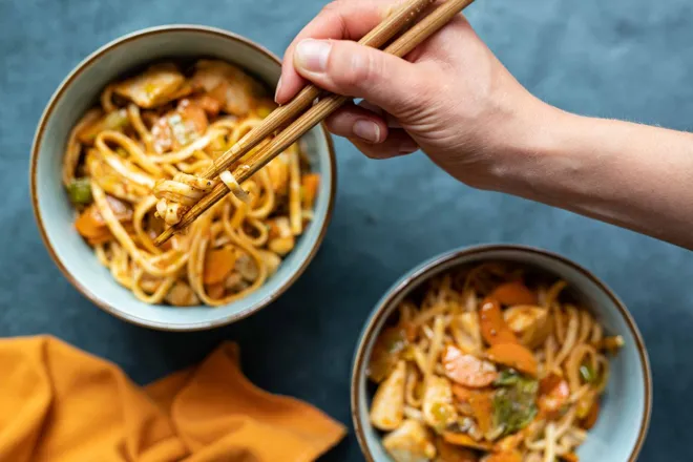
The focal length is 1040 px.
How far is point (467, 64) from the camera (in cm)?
46.9
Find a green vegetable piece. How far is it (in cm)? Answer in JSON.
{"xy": [516, 404], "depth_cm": 56.9}
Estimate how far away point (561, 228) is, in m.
0.61
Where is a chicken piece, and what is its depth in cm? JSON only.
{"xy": [227, 86], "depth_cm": 56.1}
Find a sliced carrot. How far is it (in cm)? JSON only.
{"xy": [467, 369], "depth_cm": 57.0}
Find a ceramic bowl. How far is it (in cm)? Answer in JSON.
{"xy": [63, 212], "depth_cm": 55.1}
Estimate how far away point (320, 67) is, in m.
0.46
